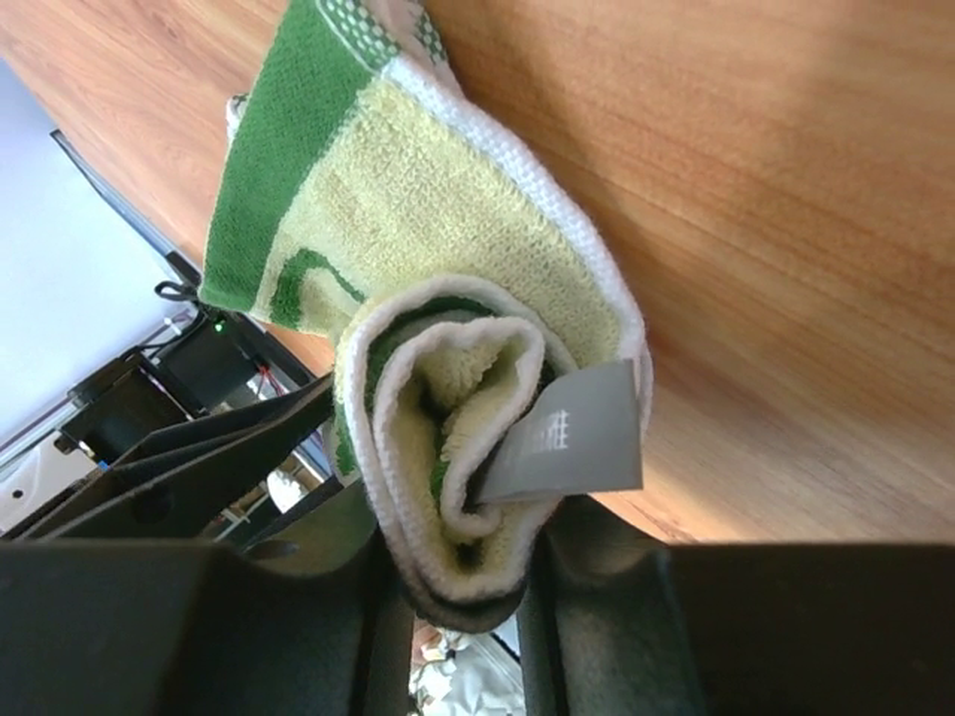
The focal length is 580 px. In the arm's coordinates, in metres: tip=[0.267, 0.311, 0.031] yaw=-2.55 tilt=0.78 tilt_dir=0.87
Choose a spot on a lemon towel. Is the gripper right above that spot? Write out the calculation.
Lemon towel: pixel (390, 224)
Spot straight below the gripper: (512, 389)
Error right in the image ~ -0.019 m
Error up in the image ~ 0.062 m
Image right, in the arm's axes = (cos(yaw), sin(yaw)) = (cos(-2.55), sin(-2.55)) = (-0.830, -0.558)
Image up, in the arm's axes = (-sin(yaw), cos(yaw)) = (0.558, -0.830)
Move = error right * image right + error up * image up = -0.019 * (-0.830, -0.558) + 0.062 * (0.558, -0.830) = (0.050, -0.041) m
Target = tip + move = (0.267, 0.311) + (0.050, -0.041) = (0.317, 0.270) m
Length of the move = sqrt(0.050**2 + (-0.041)**2) = 0.065 m
Lined up (within 0.02 m)? 0.065 >= 0.02, so no
